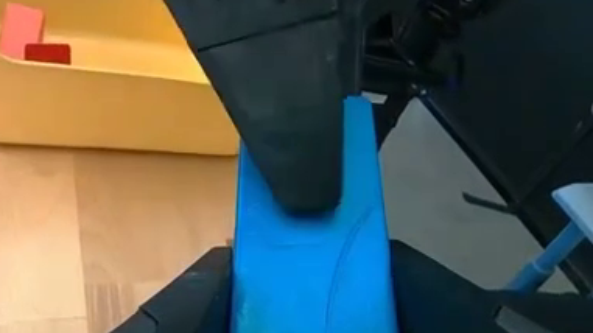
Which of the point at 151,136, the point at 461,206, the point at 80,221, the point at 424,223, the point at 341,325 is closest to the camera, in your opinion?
the point at 341,325

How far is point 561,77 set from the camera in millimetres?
1998

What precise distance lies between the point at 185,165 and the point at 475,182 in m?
1.93

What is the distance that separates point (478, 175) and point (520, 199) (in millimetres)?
188

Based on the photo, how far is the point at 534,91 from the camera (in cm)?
208.4

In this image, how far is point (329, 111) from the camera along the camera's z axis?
0.09 meters

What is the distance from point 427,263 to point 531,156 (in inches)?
86.46

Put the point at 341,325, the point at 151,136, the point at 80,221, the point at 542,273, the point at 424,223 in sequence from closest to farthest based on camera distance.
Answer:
the point at 341,325 → the point at 80,221 → the point at 151,136 → the point at 542,273 → the point at 424,223

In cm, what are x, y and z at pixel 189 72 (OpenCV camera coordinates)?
(-10.3, -8.9, 47.4)

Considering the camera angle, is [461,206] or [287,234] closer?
[287,234]

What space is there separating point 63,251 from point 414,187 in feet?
5.80

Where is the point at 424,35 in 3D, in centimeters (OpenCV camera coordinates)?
(15.1, -15.7, 62.9)

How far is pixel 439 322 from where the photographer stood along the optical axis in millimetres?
75

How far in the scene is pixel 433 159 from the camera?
7.061 feet

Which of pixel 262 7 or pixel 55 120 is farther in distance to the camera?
pixel 55 120

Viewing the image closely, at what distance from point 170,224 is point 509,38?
84.25 inches

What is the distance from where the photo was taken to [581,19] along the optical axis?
75.98 inches

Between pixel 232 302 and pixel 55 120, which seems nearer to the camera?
pixel 232 302

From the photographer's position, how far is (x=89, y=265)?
279mm

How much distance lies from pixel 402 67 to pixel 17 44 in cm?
42.9

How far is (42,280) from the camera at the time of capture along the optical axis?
0.855 feet

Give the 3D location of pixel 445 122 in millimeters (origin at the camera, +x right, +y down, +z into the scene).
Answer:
(683, -202, 2418)

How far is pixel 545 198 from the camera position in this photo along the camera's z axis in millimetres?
2039
